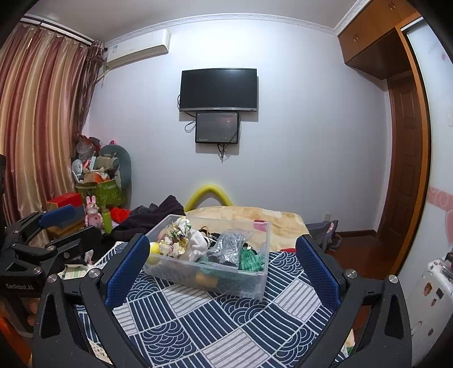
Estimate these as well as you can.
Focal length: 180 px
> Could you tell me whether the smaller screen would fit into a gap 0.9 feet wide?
no
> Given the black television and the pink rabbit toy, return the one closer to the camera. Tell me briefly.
The closer one is the pink rabbit toy.
